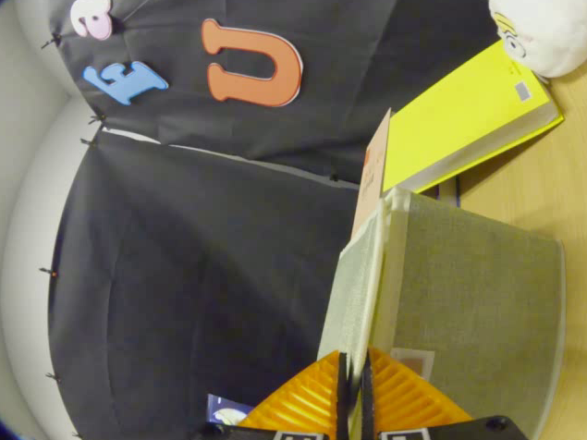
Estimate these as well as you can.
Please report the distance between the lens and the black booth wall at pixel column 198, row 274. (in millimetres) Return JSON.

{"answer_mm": 1042}

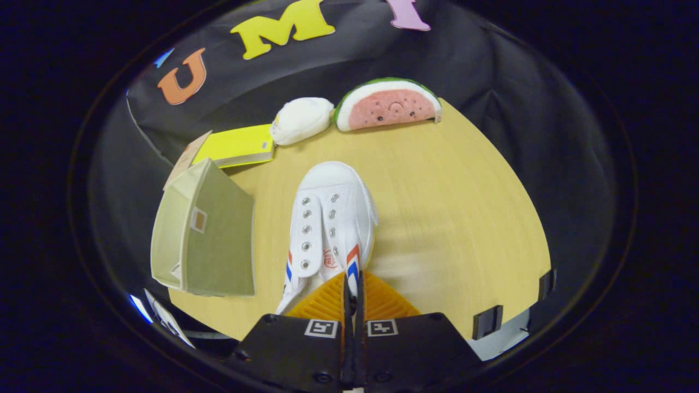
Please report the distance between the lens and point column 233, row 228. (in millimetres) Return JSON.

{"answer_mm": 272}

